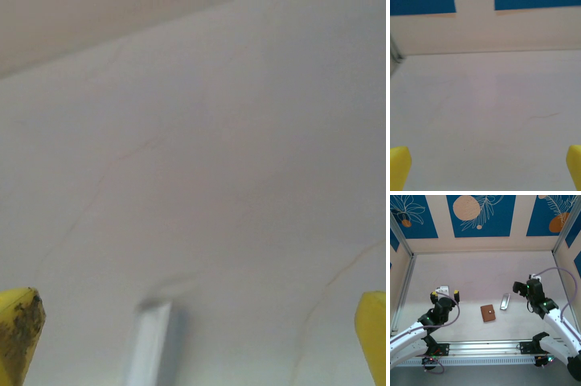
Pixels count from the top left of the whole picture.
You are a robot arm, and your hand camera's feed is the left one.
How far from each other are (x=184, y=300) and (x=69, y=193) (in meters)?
0.20

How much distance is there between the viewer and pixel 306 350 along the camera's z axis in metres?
0.24

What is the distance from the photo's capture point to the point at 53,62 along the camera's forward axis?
522 millimetres

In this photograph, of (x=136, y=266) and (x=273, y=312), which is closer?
(x=273, y=312)

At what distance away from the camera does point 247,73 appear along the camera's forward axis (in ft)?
1.29

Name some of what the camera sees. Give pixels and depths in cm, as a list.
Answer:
- strip [149,350]: 26.5 cm

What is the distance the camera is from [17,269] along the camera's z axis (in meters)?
0.35

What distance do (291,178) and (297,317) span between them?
12.9 centimetres

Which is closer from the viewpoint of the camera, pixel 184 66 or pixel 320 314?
pixel 320 314

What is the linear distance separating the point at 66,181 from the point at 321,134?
0.30 m

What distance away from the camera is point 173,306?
28.4cm

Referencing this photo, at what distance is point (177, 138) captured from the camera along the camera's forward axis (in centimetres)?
37.5

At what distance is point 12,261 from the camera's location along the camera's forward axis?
0.35 meters

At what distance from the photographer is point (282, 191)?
30.7 centimetres

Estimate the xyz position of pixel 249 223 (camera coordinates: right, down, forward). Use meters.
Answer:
(0.054, 0.029, 0.300)

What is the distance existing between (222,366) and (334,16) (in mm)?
421

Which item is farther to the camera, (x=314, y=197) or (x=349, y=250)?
(x=314, y=197)

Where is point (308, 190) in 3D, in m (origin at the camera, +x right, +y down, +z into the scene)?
(0.111, -0.002, 0.300)
